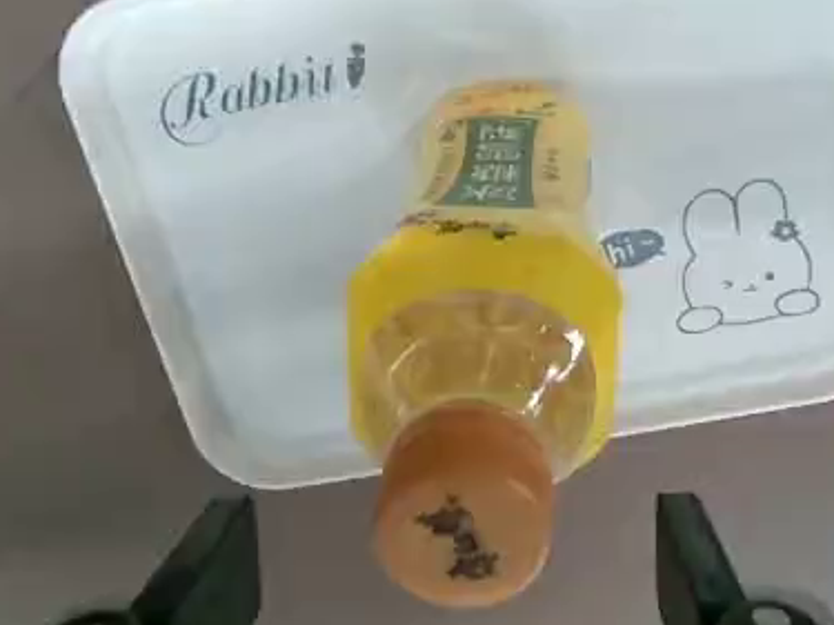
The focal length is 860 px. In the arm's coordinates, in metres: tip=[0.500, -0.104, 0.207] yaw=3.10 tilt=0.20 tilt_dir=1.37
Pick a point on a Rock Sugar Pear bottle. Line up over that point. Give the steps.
Rock Sugar Pear bottle: at (490, 268)
Spot straight below the gripper: (462, 514)
Offset right in the picture ≈ 0.004 m
Offset up in the picture ≈ 0.035 m
Picture right, in the arm's axes = (cos(yaw), sin(yaw)) = (cos(3.10), sin(3.10)) = (-0.999, 0.042)
Picture up, in the arm's axes = (-sin(yaw), cos(yaw)) = (-0.042, -0.999)
Move = offset right × picture right + offset up × picture up = 0.004 × (-0.999, 0.042) + 0.035 × (-0.042, -0.999) = (-0.005, -0.035) m
New position = tip + move = (0.500, -0.104) + (-0.005, -0.035) = (0.495, -0.139) m
Length of the move = √((-0.005)² + (-0.035)²) = 0.035 m
Lined up before the move (within 0.02 m)? 0.035 ≥ 0.02, so no
